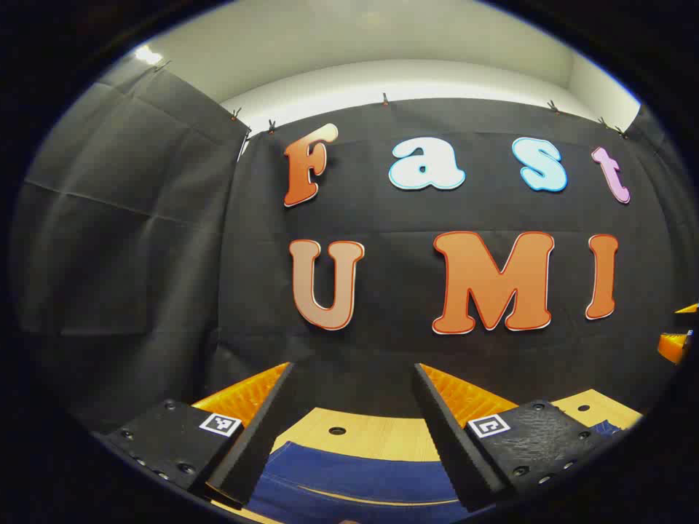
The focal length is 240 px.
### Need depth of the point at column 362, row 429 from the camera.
The camera is 24.5 inches from the point at column 362, row 429.

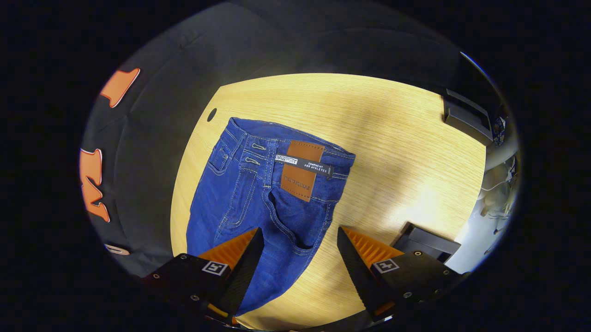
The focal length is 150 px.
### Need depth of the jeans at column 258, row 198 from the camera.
The camera is 7.1 inches from the jeans at column 258, row 198.

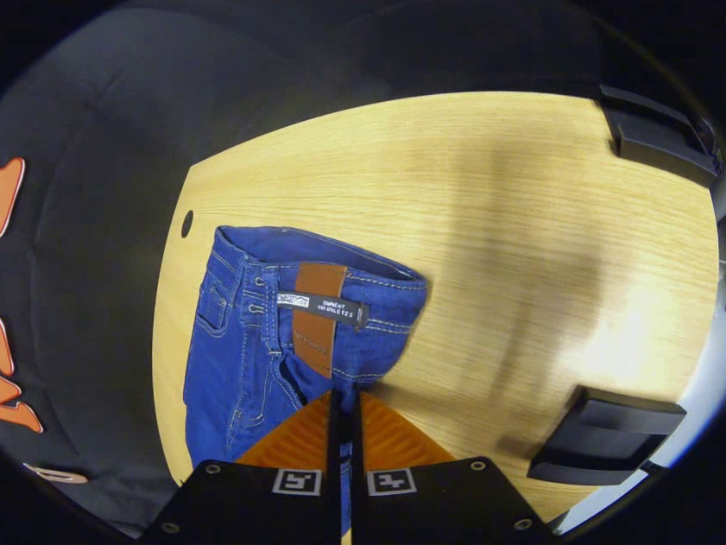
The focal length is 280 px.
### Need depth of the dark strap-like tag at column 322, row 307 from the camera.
The camera is 5.3 inches from the dark strap-like tag at column 322, row 307.

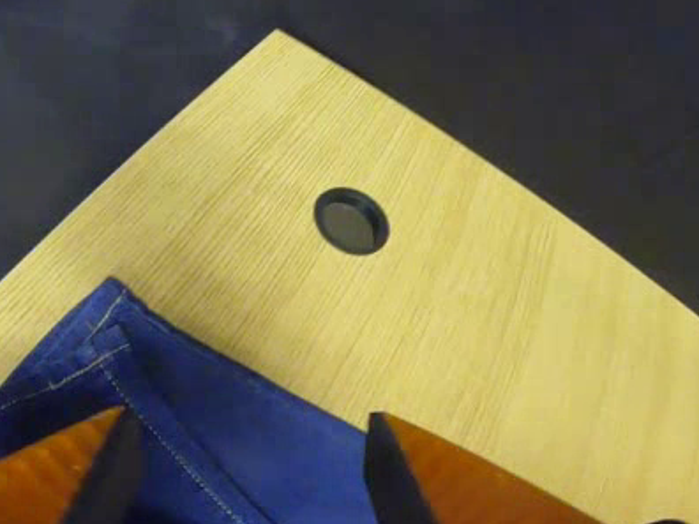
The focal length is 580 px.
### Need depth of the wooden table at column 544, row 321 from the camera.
The camera is 18.0 inches from the wooden table at column 544, row 321.

